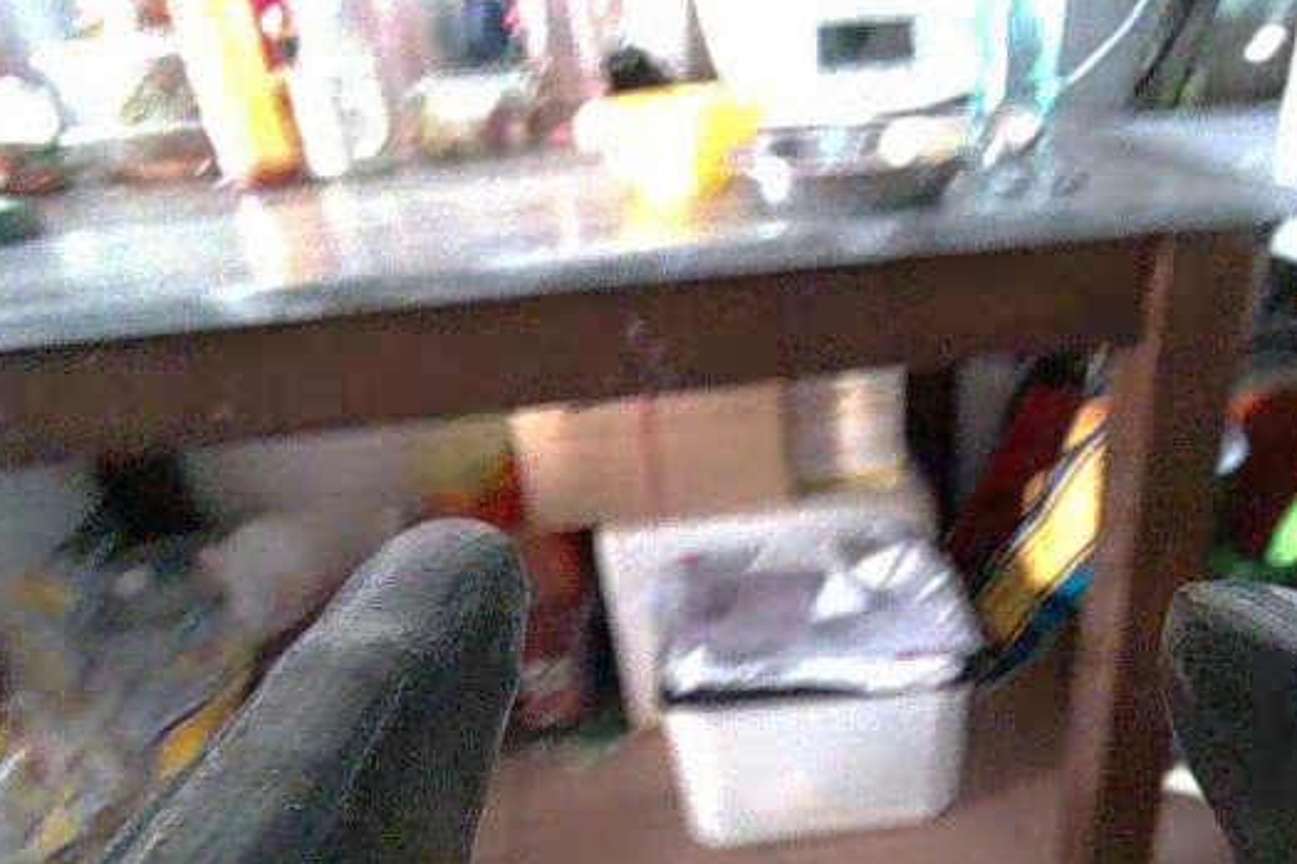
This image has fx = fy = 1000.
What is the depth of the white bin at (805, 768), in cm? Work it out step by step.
Actual size ≈ 29.5 cm
Endpoints: (680, 778), (962, 757)
Size in pixels = √((962 - 680)² + (778 - 757)²) = 283 px
Distance = focal length × actual size / size in pixels = 1000 × 29.5 / 283 = 104.2 cm
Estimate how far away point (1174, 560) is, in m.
0.714
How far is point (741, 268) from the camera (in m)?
0.546
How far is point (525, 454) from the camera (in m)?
1.087
